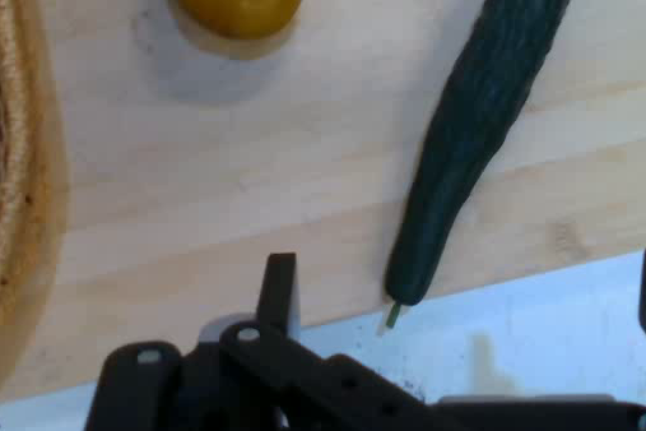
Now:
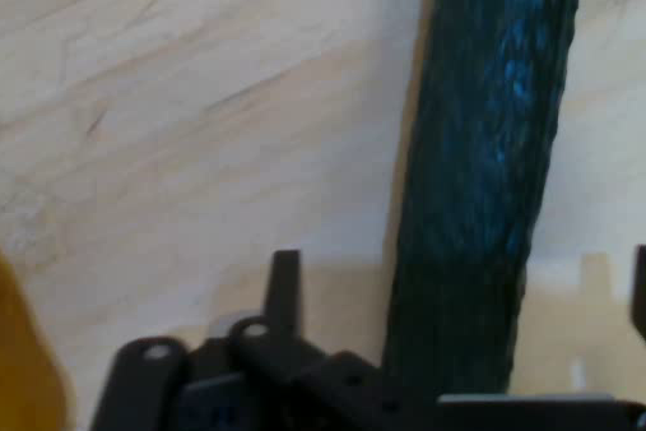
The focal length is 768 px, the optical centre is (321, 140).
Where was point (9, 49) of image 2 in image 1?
out of view
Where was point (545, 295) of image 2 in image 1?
out of view
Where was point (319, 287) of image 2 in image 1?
out of view
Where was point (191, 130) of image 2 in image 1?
out of view
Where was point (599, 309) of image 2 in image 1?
out of view
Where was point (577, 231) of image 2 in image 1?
out of view
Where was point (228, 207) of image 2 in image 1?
out of view
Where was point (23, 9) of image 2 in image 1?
out of view
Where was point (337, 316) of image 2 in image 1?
out of view
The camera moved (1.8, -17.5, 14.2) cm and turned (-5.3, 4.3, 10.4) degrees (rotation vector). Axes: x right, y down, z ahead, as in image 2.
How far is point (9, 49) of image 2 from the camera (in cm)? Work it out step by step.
Same point in image 1: out of view, so can't triangulate
Estimated depth ≈ 25.2 cm
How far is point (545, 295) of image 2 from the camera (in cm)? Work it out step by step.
Same point in image 1: out of view, so can't triangulate
Estimated depth ≈ 23.1 cm
